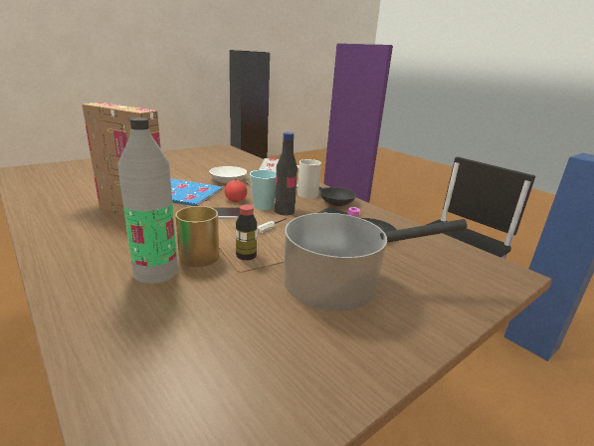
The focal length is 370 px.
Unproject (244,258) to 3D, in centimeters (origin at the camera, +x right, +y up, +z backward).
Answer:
(-11.9, -7.9, -83.9)

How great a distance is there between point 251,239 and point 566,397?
173.7 centimetres

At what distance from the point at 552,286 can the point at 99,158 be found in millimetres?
1972

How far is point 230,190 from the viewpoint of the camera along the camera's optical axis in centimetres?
112.3

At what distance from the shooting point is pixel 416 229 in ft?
2.46

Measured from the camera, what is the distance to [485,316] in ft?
2.33

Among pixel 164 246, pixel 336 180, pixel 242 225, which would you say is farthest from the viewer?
pixel 336 180

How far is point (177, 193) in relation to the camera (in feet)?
3.84

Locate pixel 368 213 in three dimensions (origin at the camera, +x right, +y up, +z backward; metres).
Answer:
(0.218, 0.029, -1.146)

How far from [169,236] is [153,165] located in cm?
14.5

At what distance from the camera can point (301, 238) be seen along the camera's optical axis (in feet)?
2.70

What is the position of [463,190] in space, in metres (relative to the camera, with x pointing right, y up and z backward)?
(0.950, 0.185, -2.153)

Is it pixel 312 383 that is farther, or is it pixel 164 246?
pixel 164 246

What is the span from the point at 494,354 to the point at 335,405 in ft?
5.72

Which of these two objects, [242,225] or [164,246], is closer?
[164,246]

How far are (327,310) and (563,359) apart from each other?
1849 mm

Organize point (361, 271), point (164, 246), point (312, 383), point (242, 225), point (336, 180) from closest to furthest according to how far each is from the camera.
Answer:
1. point (312, 383)
2. point (361, 271)
3. point (164, 246)
4. point (242, 225)
5. point (336, 180)

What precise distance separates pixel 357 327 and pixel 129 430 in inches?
14.88

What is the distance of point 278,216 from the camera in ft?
3.54

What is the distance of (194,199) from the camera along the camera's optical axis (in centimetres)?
113.2

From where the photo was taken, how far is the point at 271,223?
98.9 centimetres

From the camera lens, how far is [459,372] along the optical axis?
1783 millimetres

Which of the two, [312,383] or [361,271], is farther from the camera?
[361,271]
